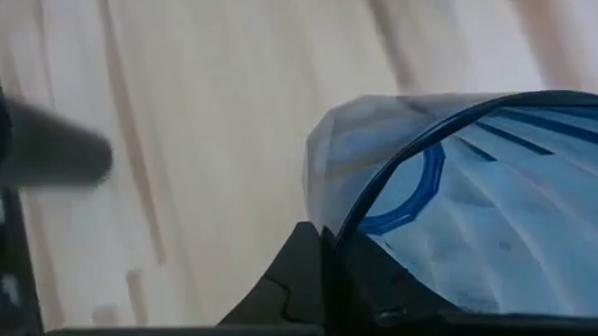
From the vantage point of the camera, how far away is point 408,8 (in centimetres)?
36.5

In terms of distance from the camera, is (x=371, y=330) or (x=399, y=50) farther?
(x=399, y=50)

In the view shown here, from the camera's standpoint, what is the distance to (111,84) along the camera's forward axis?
0.396m

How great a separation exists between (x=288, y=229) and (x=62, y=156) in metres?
0.197

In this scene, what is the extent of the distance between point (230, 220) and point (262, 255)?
0.042m

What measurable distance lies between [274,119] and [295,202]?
0.076 meters

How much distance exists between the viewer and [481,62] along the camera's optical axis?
35.3 cm

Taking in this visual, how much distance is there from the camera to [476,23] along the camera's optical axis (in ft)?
1.169

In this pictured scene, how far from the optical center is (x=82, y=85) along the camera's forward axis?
0.400 metres

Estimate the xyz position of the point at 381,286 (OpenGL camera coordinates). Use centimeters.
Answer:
(1.4, -2.0, -7.1)

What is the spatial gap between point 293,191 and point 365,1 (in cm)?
17.9

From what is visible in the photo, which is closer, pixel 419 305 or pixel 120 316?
pixel 419 305

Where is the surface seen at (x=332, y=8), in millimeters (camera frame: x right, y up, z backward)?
(29, 143, -373)

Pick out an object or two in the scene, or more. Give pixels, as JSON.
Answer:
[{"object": "blue cup", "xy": [517, 210]}]

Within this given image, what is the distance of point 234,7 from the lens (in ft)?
1.266

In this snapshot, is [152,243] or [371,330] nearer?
[371,330]

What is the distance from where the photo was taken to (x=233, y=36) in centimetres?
38.3

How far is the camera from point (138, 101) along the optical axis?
1.280 feet
